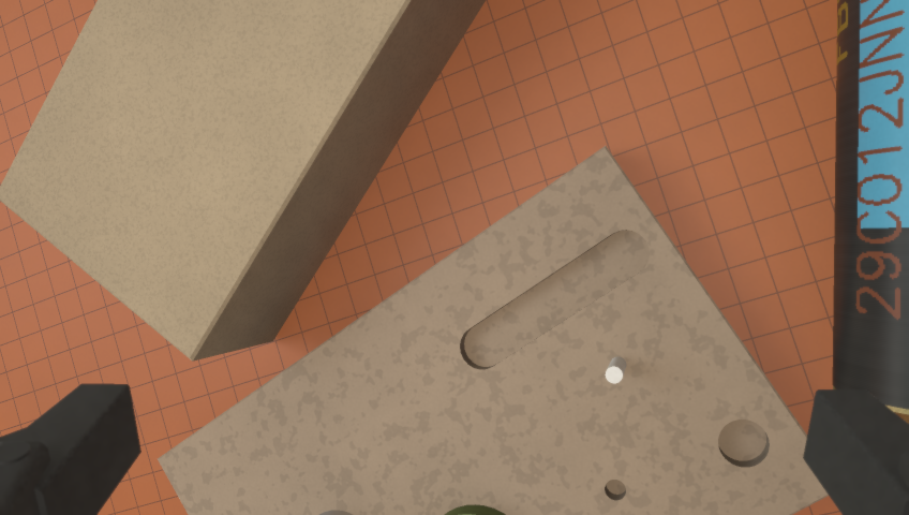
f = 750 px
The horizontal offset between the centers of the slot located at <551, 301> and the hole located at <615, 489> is 0.05 metres.
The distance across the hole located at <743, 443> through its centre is 0.01 metres.
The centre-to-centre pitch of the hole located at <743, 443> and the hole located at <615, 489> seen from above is 0.03 metres.
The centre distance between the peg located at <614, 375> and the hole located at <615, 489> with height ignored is 0.03 metres.
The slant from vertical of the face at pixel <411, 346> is 90 degrees.
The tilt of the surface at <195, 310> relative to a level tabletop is 0 degrees.
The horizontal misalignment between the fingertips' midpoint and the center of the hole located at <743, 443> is 0.05 metres.
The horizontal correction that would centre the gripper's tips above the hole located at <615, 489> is 0.04 metres.
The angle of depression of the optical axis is 74 degrees.
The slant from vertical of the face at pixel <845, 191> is 10 degrees.
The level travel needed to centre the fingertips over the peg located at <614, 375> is 0.02 metres.
